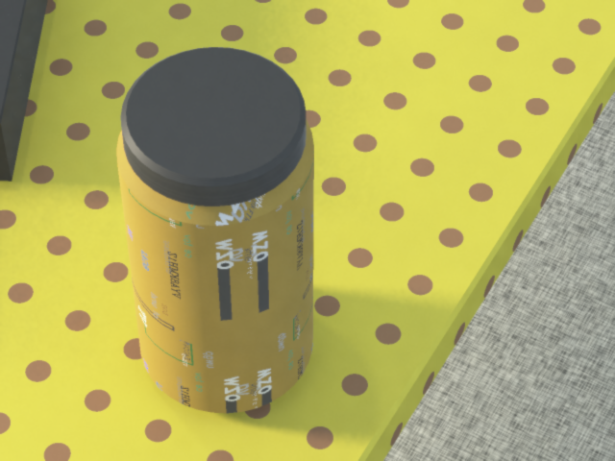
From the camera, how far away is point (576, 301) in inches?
66.61

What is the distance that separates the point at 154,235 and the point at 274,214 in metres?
0.044

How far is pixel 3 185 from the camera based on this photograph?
82.6 cm

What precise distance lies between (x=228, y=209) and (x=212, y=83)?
0.156 feet

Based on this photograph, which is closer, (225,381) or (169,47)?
(225,381)

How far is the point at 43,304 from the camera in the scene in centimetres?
78.7

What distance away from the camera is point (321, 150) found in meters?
0.839

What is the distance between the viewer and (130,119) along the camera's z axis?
65.5 centimetres

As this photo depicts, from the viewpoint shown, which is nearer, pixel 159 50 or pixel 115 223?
pixel 115 223

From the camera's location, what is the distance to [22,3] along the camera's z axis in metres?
0.839

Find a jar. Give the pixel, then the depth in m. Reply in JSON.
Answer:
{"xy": [219, 227], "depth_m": 0.653}

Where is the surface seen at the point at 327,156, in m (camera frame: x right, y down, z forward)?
(0.009, -0.033, 0.837)

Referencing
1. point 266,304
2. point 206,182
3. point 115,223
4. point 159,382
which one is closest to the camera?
point 206,182

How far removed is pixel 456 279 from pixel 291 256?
0.422ft

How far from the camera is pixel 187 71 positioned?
669mm

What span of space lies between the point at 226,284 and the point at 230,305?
13mm

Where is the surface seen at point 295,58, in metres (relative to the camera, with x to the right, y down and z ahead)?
(-0.006, -0.080, 0.873)

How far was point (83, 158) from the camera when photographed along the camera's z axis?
83.6 cm
